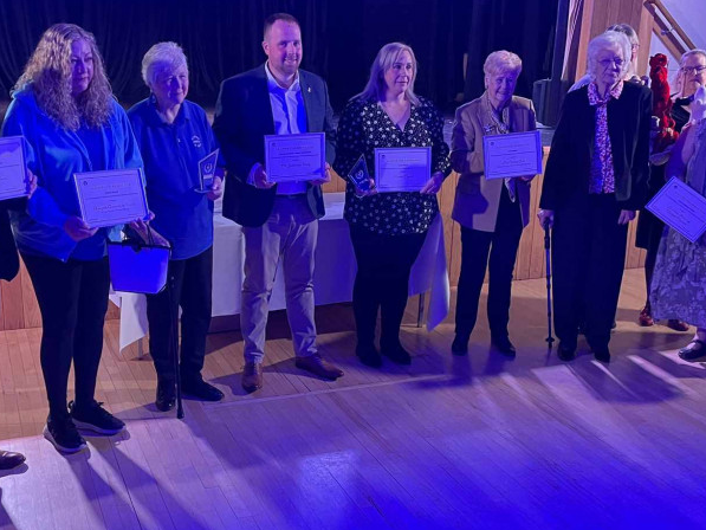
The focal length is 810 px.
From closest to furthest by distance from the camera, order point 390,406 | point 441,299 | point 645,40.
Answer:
point 390,406, point 441,299, point 645,40

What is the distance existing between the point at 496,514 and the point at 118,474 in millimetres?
1174

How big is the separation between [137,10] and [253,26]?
3.11 feet

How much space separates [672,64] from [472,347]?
135 inches

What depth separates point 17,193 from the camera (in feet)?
7.08

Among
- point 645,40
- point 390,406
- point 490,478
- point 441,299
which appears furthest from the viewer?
point 645,40

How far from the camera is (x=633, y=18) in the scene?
18.2ft

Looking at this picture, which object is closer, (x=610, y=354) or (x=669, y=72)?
(x=610, y=354)

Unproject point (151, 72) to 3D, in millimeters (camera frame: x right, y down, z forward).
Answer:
(-648, -618, 2586)

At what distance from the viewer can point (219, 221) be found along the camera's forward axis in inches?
144

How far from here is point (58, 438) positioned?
2.63 m

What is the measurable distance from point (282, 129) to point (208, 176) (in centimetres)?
39

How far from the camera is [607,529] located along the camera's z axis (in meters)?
2.35

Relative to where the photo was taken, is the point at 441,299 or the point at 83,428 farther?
the point at 441,299

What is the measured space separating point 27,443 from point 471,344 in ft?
6.64

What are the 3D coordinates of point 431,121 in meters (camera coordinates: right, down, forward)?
(0.31, -0.57, 3.26)

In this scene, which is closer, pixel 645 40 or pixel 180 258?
pixel 180 258

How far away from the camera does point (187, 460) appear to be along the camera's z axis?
2.64 m

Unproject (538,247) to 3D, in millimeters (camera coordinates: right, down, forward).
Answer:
(1128, -103, 5019)

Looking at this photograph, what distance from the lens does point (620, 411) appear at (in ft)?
10.4

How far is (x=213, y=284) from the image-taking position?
358cm

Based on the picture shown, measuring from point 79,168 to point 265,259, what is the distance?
35.7 inches

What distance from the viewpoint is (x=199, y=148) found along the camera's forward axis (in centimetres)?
273
